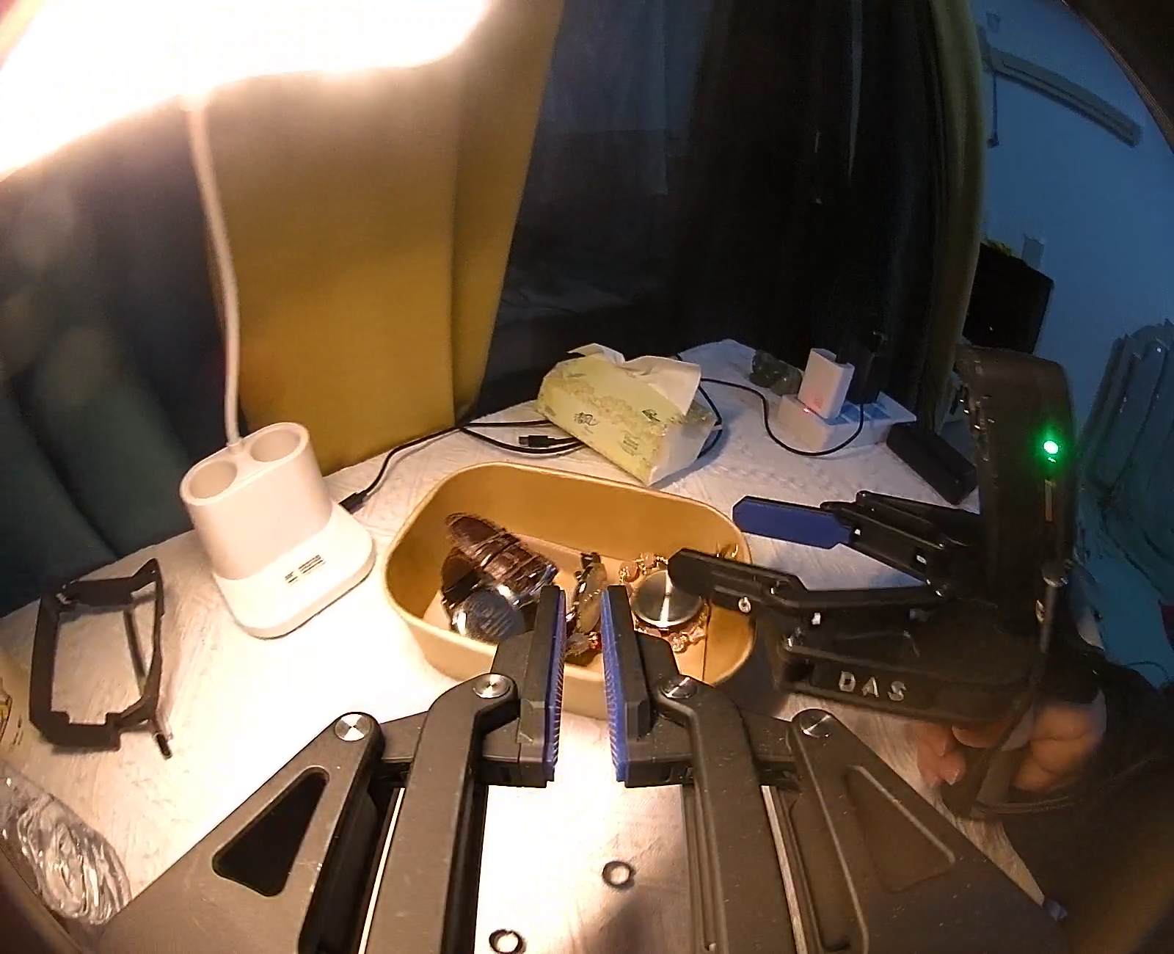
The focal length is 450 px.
If a loop walks image rows from top to bottom, which of the brown-strap watch or the tissue pack does it hit last?
the brown-strap watch
If the camera's far clipping plane were pulled steadily inward, which of the brown-strap watch or the tissue pack would get clipped first?
the tissue pack
Would the camera flash's light be stronger by the time it reached the brown-strap watch than at the tissue pack?
yes
